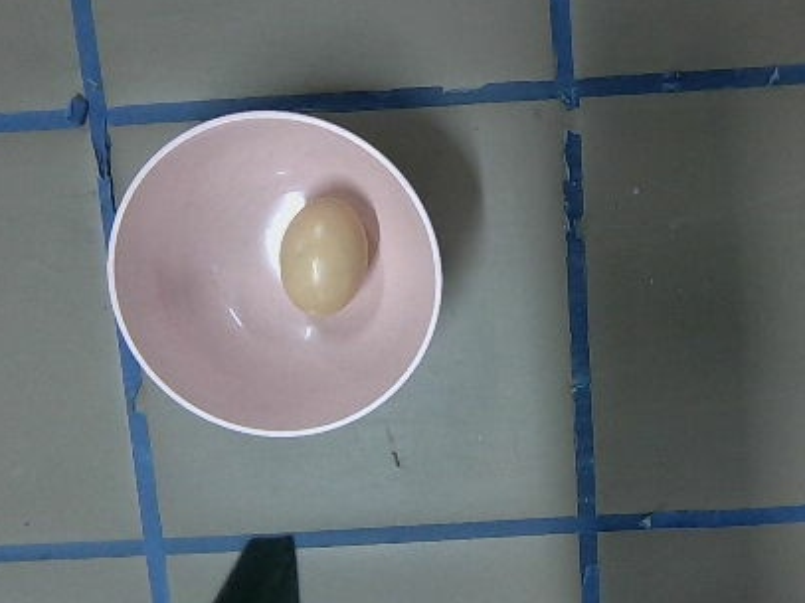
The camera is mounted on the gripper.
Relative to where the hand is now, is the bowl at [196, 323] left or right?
left

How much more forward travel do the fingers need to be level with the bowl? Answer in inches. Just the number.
11.4

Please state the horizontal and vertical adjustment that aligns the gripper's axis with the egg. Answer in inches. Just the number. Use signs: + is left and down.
+3.9, -0.6

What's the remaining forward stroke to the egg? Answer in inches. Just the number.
11.0

